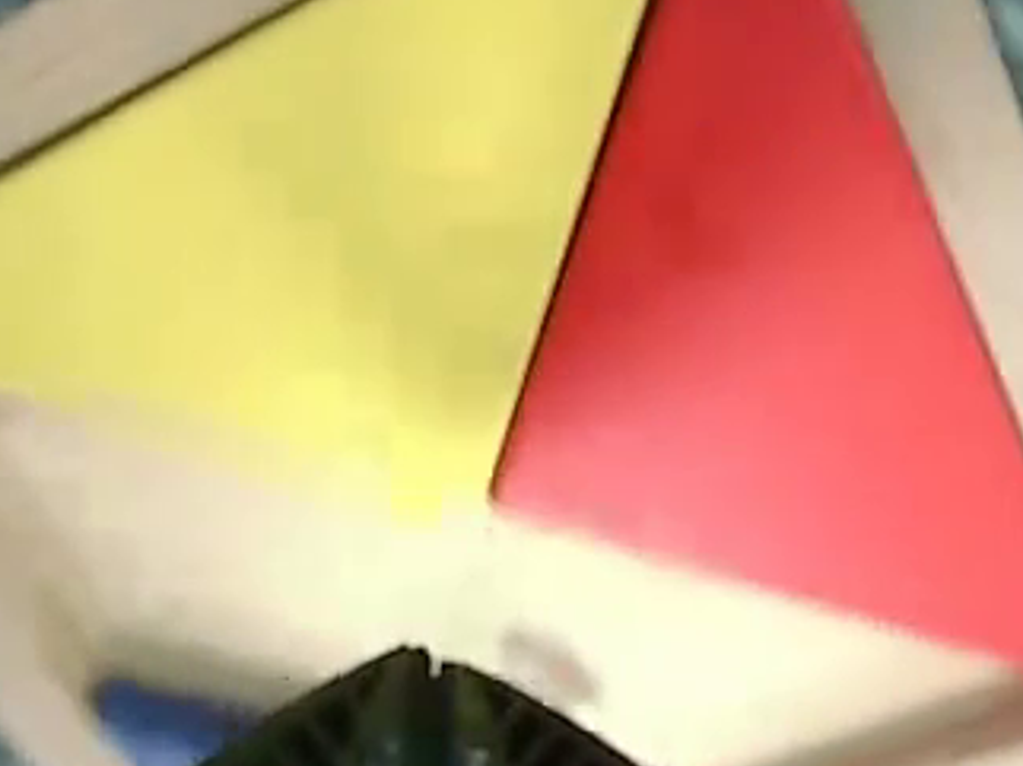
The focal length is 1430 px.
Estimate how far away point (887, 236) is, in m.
0.128
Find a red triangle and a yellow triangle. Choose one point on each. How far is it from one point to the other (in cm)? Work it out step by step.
Red triangle: pixel (779, 367), depth ≈ 13.3 cm
Yellow triangle: pixel (306, 205), depth ≈ 12.7 cm
Offset in the image plane ≈ 4.5 cm
Depth offset = 13.3 - 12.7 = 0.6 cm
Total distance = sqrt(offset in the image plane^2 + depth offset^2) = sqrt(4.5^2 + 0.6^2) = 4.5 cm
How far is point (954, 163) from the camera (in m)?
0.129
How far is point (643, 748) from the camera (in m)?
0.163
